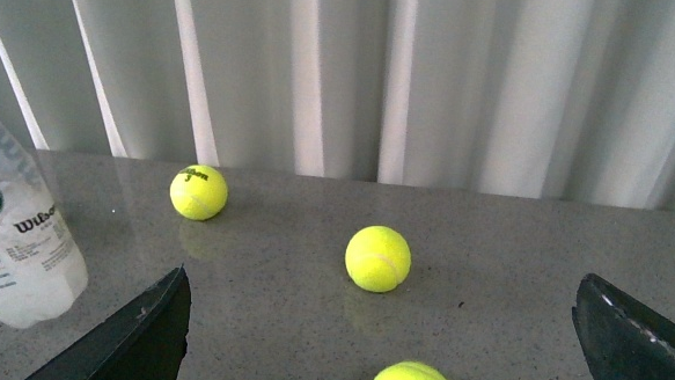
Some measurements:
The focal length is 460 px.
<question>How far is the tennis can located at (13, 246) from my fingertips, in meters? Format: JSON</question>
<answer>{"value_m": 0.326}</answer>
